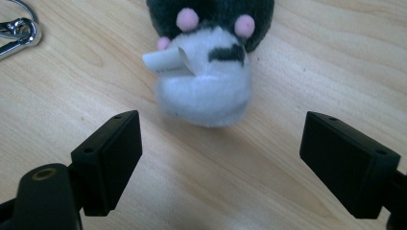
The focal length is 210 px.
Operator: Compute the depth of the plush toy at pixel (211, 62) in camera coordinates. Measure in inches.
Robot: 4 inches.
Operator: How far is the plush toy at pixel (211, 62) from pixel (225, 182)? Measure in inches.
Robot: About 3 inches.
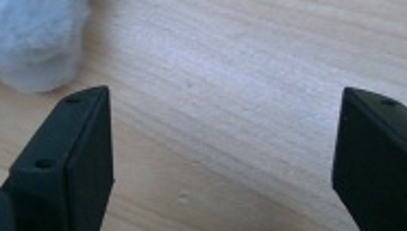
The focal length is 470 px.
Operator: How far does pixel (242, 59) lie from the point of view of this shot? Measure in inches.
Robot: Estimated at 5 inches.
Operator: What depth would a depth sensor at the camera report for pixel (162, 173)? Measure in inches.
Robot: It's 5 inches away.
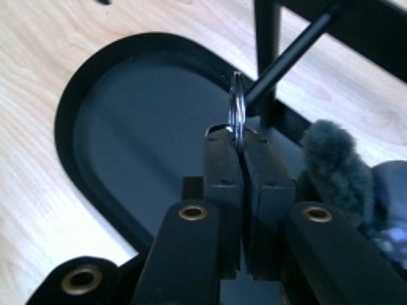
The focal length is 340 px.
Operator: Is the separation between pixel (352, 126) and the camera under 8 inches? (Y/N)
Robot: N.
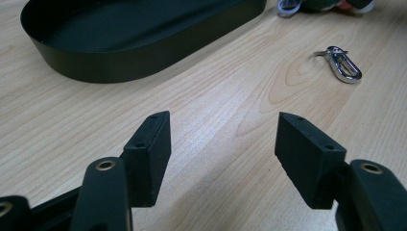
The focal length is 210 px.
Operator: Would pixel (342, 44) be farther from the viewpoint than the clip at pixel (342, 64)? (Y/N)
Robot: Y.
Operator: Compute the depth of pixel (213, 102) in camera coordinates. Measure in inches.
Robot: I'd estimate 7 inches.
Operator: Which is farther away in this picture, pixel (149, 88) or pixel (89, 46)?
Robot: Pixel (89, 46), by depth.
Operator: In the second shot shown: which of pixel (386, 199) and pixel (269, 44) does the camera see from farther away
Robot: Pixel (269, 44), I'd say.
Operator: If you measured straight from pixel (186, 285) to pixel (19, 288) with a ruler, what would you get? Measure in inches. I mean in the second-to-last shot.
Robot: Close to 11 inches.
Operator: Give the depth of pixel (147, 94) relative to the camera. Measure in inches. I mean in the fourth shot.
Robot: Depth: 7 inches.
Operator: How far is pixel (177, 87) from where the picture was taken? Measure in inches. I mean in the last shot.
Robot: It's roughly 7 inches from the lens.
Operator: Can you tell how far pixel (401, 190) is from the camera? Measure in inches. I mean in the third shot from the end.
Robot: It's roughly 3 inches from the lens.
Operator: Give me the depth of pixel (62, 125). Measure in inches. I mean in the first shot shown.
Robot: 6 inches or so.
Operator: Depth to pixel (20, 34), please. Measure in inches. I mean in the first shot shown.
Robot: Approximately 5 inches.
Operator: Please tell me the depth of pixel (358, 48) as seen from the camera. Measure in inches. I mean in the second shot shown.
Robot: The depth is 6 inches.
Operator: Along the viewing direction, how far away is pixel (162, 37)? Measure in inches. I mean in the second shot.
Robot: Around 6 inches.
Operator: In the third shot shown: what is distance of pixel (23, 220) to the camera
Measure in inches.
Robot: Pixel (23, 220) sits about 12 inches away.
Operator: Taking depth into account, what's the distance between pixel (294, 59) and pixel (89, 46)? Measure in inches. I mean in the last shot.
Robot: Estimated: 8 inches.
